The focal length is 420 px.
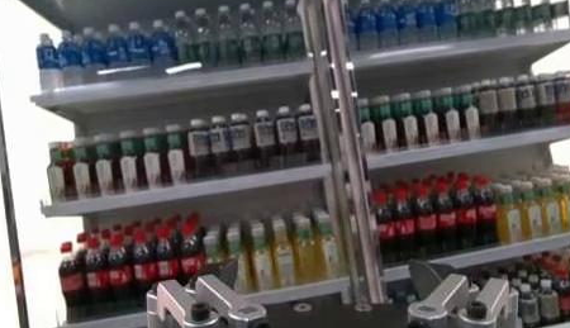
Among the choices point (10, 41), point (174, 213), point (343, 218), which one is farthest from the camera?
point (10, 41)

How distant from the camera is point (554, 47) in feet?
4.937

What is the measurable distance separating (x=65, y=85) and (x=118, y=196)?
40.9cm

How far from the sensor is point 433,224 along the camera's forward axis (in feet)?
4.357

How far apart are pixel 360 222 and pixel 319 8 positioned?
2.102 feet

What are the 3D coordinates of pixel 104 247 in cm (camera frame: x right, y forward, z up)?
(-54.8, 128.4, -25.4)

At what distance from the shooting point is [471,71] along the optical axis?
1.683 meters

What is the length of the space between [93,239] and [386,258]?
934 millimetres

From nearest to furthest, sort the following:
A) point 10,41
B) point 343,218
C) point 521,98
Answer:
point 343,218
point 521,98
point 10,41

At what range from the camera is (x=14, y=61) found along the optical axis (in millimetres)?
1799

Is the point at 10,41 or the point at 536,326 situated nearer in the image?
the point at 536,326

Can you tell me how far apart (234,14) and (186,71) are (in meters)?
0.251

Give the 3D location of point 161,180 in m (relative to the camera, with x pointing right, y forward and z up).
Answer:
(-0.382, 1.312, -0.051)

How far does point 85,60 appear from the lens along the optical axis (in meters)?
1.332

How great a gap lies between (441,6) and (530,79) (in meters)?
0.399

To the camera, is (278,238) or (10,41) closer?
(278,238)

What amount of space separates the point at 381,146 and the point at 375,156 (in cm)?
6.5

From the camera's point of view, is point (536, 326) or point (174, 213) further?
point (174, 213)

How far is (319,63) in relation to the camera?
130.1 centimetres

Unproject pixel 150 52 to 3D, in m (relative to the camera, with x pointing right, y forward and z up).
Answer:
(-0.431, 1.351, 0.356)

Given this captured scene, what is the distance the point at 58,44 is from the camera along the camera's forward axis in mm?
1348

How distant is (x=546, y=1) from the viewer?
1.420 metres

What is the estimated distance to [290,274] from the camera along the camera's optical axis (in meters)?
1.285
